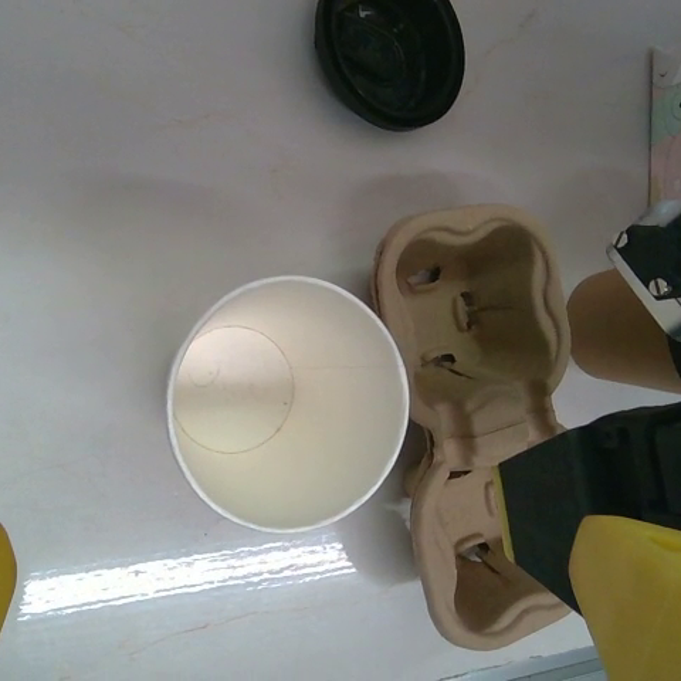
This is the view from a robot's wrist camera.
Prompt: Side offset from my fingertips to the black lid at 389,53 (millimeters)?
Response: Right: 55 mm.

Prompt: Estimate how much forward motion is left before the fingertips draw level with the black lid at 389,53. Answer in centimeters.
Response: Around 26.9 cm.

